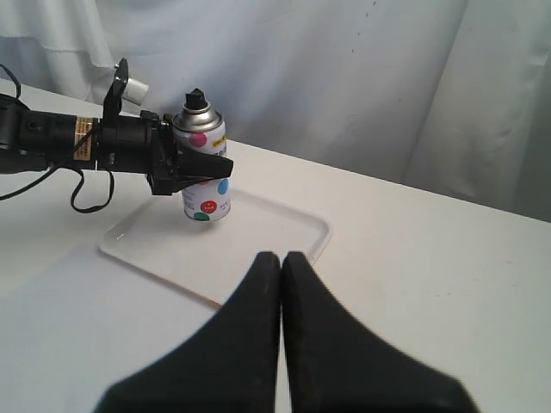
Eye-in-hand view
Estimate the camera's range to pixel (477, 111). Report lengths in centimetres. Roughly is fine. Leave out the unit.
75

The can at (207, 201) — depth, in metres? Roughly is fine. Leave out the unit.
0.50

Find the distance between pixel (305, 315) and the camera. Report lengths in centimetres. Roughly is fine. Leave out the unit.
8

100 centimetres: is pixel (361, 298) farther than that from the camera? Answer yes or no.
no

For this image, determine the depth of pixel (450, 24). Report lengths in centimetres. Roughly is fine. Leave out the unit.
71

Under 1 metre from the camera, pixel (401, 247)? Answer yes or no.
yes

